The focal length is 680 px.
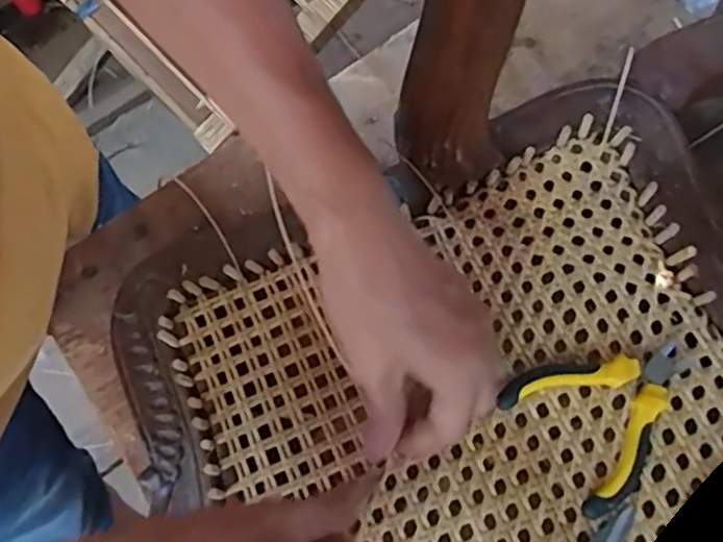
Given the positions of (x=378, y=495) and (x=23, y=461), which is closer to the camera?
(x=378, y=495)

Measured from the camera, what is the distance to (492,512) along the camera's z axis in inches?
14.45

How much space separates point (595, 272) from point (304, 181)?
7.84 inches

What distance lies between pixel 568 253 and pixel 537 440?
0.369 feet

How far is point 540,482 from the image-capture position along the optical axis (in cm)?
36.8

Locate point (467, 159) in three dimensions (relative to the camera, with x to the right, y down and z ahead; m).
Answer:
(0.061, -0.065, 0.394)

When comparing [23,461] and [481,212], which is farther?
[23,461]

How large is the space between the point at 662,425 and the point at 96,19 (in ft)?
4.165

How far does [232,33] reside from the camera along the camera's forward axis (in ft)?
0.915

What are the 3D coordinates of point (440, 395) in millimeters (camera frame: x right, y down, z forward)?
(38, 60, 326)

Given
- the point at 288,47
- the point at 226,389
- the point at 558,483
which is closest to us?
the point at 288,47

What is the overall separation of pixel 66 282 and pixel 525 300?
316mm

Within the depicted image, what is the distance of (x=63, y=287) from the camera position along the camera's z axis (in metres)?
0.480

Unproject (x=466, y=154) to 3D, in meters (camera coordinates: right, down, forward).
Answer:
(0.060, -0.067, 0.388)

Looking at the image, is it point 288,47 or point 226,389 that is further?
point 226,389

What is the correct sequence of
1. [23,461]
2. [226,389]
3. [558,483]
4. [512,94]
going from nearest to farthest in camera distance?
[558,483] → [226,389] → [512,94] → [23,461]

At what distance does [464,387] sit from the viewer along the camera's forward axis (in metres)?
0.319

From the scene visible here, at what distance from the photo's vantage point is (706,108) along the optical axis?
1.574ft

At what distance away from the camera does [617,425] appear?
37.3 cm

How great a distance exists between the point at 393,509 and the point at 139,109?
1.290 m

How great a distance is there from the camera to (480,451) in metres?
0.378

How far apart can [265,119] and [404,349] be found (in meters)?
0.121

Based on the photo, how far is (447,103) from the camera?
35.0cm
